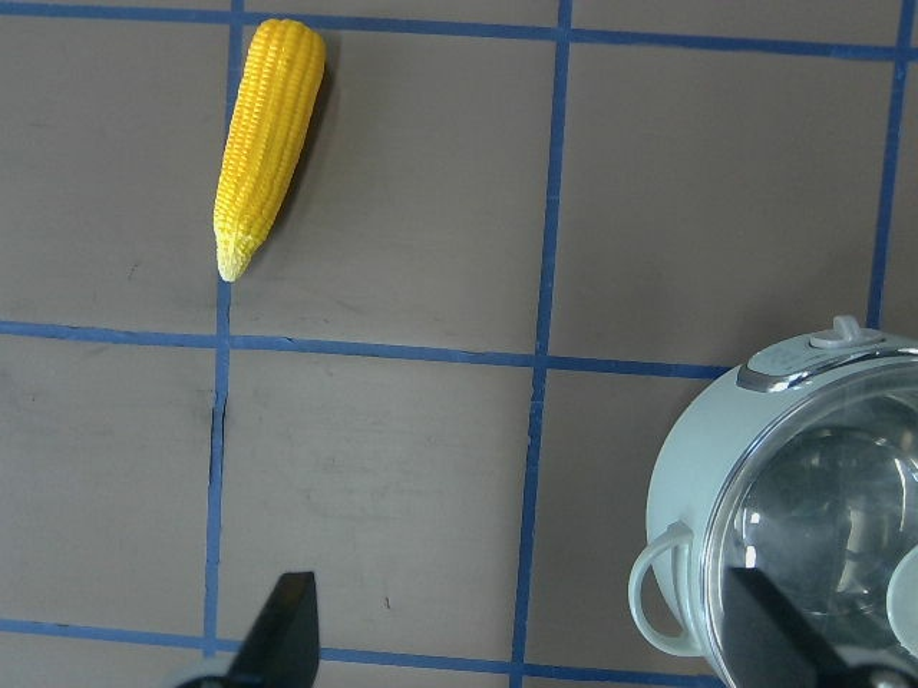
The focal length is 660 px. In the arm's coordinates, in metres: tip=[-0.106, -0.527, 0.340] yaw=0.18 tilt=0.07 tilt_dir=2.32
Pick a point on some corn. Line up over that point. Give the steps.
Corn: at (284, 60)
Where the gripper would land: (496, 401)
Offset right in the picture ≈ -0.141 m
Offset up in the picture ≈ 0.235 m
Picture right, in the arm's axes = (cos(yaw), sin(yaw)) = (cos(0.18), sin(0.18)) = (0.984, 0.179)
Picture up, in the arm's axes = (-sin(yaw), cos(yaw)) = (-0.179, 0.984)
Move = offset right × picture right + offset up × picture up = -0.141 × (0.984, 0.179) + 0.235 × (-0.179, 0.984) = (-0.181, 0.206) m
New position = tip + move = (-0.106, -0.527) + (-0.181, 0.206) = (-0.287, -0.321) m
Length of the move = √((-0.181)² + 0.206²) = 0.274 m
Lined up before the move (within 0.02 m)? 0.274 ≥ 0.02, so no
